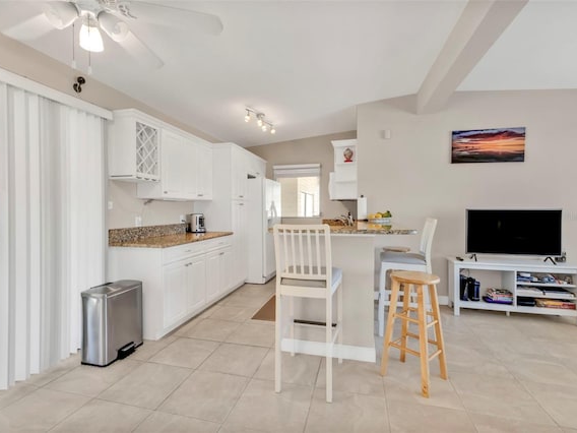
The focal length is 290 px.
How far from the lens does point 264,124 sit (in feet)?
14.2

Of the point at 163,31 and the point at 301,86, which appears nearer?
the point at 163,31

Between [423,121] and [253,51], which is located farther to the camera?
[423,121]

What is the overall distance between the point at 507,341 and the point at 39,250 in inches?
166

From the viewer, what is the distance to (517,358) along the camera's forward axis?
2.60m

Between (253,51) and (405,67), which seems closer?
(253,51)

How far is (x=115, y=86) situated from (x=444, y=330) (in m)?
4.27

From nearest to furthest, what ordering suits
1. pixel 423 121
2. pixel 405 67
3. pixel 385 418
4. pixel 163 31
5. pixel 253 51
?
1. pixel 385 418
2. pixel 163 31
3. pixel 253 51
4. pixel 405 67
5. pixel 423 121

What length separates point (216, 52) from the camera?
254 centimetres

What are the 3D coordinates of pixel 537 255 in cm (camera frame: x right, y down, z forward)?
(302, 47, 369)

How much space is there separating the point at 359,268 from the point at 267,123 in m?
3.02

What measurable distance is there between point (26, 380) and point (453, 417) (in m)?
2.97

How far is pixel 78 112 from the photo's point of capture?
2555mm

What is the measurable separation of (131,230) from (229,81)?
196 centimetres

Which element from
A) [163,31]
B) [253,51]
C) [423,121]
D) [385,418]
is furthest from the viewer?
[423,121]

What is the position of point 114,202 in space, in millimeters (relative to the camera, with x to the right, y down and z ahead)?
(-1837, -145, 3026)

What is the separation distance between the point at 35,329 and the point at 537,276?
5.11 metres

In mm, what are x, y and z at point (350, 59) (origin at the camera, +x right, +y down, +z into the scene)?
(602, -1524, 2881)

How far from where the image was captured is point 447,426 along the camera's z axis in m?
1.76

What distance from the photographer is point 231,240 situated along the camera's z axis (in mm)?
4356

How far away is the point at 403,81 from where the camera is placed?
356 centimetres

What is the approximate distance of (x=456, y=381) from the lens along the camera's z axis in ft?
7.29

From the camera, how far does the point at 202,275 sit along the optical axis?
11.6 feet
